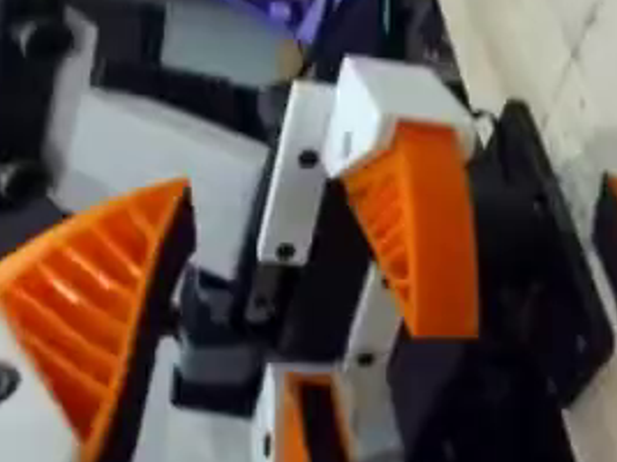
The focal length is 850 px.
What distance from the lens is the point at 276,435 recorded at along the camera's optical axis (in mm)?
330

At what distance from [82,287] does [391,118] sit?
0.427ft

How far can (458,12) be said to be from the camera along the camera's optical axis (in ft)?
2.267

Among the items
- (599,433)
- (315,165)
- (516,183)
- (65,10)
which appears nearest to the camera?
(315,165)

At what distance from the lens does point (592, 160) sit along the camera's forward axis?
46.2 centimetres

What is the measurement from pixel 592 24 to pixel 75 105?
0.959 feet

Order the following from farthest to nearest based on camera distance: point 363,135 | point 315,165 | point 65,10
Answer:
point 65,10
point 315,165
point 363,135

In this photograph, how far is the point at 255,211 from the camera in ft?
1.108

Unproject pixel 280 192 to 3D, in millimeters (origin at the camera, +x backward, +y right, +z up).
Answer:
(-314, -10, 14)

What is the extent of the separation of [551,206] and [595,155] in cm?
4.4

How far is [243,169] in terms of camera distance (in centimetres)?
34.1

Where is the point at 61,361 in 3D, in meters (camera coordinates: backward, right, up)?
(-0.129, -0.036, -0.019)

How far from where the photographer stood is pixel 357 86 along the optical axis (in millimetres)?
273

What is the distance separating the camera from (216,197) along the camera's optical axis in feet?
1.143

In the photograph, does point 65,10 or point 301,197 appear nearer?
point 301,197

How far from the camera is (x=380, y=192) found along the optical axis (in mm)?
262

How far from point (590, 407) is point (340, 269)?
0.204 metres

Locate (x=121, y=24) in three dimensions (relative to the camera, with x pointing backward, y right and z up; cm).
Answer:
(-319.1, -70.3, 78.4)

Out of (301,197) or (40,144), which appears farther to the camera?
(40,144)

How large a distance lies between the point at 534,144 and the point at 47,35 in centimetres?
30.8

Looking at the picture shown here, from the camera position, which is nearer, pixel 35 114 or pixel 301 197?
pixel 301 197

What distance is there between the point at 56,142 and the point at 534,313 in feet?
0.945

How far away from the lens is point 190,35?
10.696 feet
